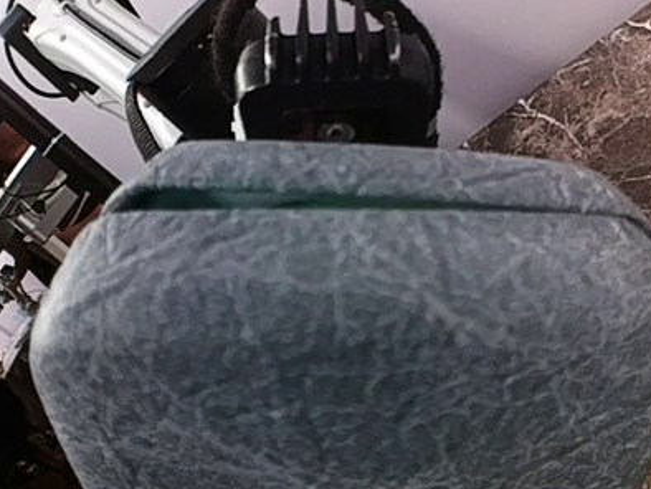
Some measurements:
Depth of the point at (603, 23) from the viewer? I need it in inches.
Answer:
24 in
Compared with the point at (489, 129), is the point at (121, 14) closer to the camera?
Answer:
yes
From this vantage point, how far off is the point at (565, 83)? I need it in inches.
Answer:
22 in
